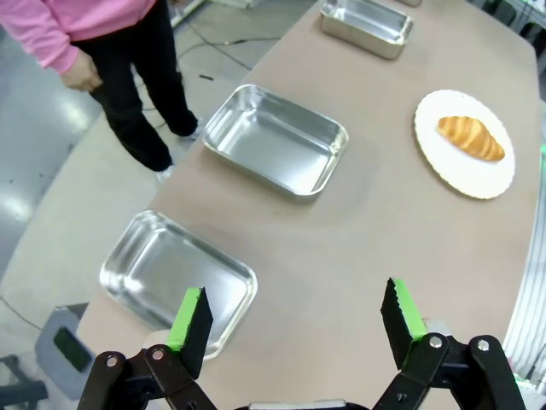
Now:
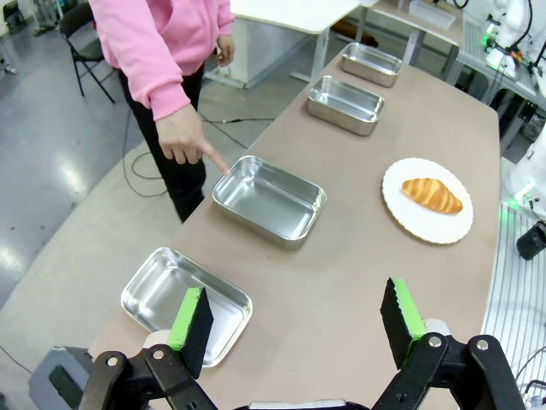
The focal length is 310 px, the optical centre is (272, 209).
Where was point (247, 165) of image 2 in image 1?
[247, 96]
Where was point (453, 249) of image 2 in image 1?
[492, 205]
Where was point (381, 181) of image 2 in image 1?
[413, 116]
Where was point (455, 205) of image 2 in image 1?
[497, 152]
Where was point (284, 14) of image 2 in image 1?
out of view
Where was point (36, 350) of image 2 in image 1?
[44, 305]
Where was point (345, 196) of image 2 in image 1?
[370, 134]
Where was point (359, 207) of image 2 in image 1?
[386, 147]
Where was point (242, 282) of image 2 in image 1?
[244, 245]
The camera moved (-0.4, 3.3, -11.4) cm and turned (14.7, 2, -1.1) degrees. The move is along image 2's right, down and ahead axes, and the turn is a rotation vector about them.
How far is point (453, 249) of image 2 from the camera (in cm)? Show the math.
Same point in image 1: (492, 205)
Lens distortion: too large to triangulate
Estimated depth ≈ 55.7 cm
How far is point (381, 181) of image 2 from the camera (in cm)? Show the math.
Same point in image 1: (413, 116)
Lens distortion: too large to triangulate
Estimated depth ≈ 64.5 cm
